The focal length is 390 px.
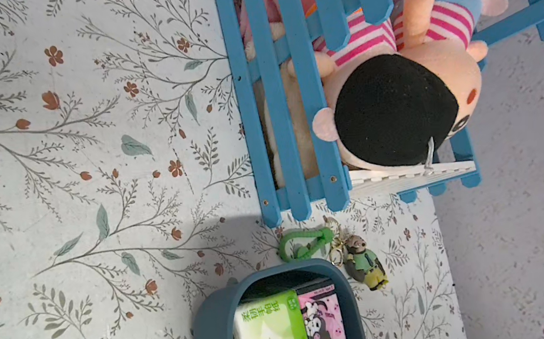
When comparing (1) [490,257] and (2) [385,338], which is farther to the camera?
(1) [490,257]

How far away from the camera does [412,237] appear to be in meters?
0.66

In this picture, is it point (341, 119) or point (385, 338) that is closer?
point (341, 119)

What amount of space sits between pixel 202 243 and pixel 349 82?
0.20 metres

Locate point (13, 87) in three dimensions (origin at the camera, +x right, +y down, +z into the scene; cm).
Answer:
(-20.8, -6.4, 28.5)

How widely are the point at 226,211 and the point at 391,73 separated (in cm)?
19.0

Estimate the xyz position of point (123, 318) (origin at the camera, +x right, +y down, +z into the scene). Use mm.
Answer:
(-122, 115, 295)

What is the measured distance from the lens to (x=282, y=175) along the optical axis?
17.27 inches

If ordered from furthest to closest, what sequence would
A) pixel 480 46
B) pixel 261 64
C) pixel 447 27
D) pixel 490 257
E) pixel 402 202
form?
pixel 490 257, pixel 402 202, pixel 480 46, pixel 447 27, pixel 261 64

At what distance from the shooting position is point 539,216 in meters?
0.69

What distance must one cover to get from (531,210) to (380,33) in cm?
42.5

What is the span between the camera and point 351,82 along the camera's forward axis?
40.2 cm

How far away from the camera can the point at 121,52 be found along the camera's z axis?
1.226 ft

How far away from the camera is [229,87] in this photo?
468 mm

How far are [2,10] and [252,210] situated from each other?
0.972 ft

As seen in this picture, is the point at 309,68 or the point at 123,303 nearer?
the point at 123,303

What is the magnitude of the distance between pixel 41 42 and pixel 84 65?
0.04 m

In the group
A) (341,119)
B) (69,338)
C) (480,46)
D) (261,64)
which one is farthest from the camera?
(480,46)

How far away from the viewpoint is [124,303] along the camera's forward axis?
300 mm

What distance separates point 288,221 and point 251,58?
17.8 centimetres

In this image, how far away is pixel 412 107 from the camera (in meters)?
0.39

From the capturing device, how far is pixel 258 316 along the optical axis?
0.32 meters

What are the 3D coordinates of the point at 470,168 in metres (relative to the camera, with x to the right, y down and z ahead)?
(0.242, 0.004, 0.594)
